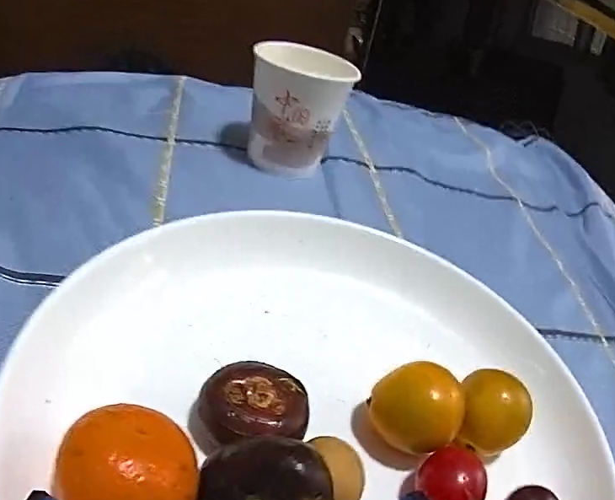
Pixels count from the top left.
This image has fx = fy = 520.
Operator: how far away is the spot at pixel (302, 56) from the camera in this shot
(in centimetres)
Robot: 36.1 centimetres from the camera.
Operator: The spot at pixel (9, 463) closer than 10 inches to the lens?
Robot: yes
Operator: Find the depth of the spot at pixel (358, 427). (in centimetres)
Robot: 20.9 centimetres or so.
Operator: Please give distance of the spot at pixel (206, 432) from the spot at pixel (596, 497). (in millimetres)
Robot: ~174 millimetres
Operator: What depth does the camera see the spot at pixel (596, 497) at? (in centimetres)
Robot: The camera is 18.7 centimetres from the spot at pixel (596, 497).
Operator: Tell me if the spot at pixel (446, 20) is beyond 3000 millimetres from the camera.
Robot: no
